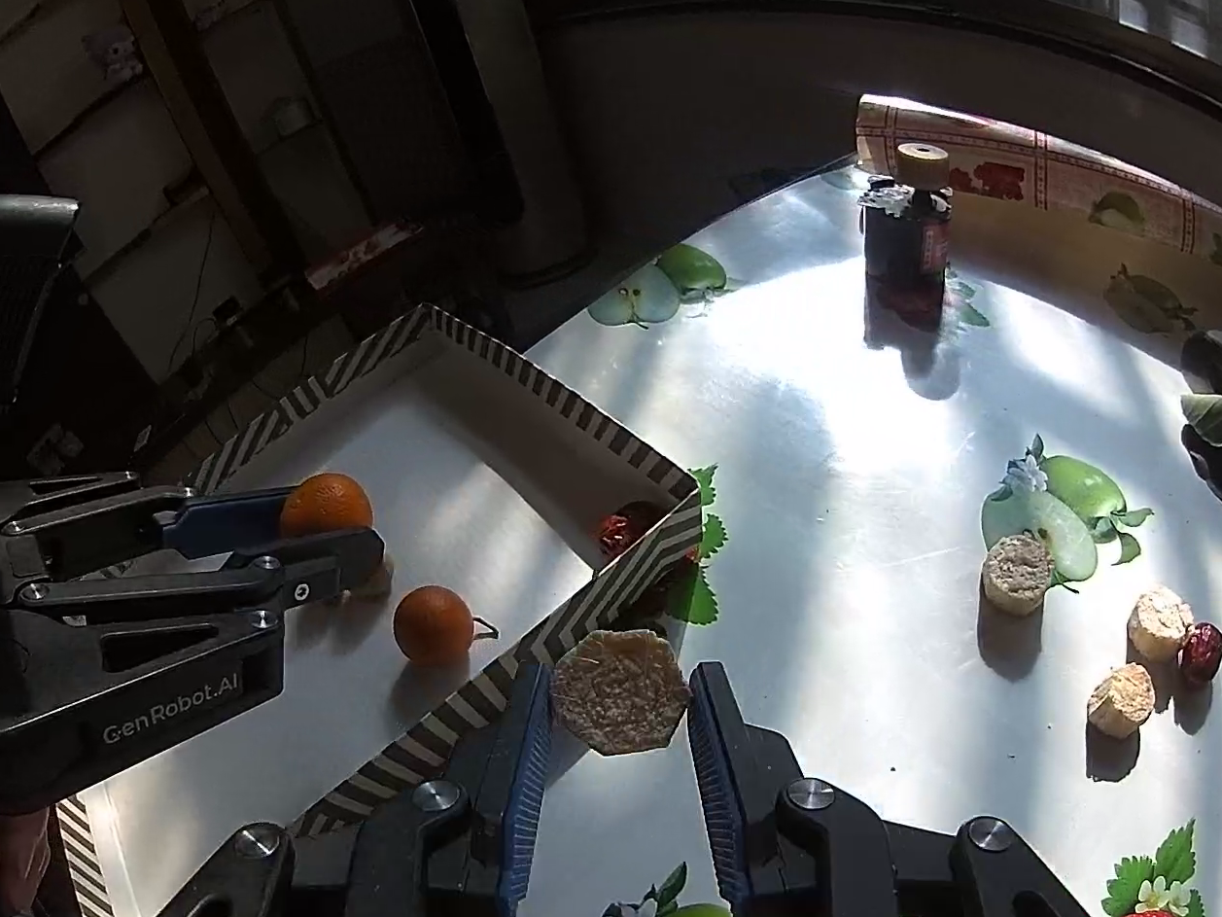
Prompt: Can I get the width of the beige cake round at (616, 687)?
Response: Around 27 millimetres, I'd say.

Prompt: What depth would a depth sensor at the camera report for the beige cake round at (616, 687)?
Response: I'd estimate 115 millimetres.

